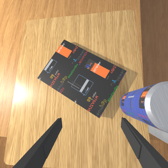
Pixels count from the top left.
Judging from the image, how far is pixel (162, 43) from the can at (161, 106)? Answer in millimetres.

The distance is about 753 mm.

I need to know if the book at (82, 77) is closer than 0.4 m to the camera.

Yes

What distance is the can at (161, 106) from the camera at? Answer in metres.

0.088 m.

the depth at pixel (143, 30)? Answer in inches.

33.0 in, roughly.

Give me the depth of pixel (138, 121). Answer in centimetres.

It's 18.9 cm away.

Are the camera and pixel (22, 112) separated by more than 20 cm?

Yes

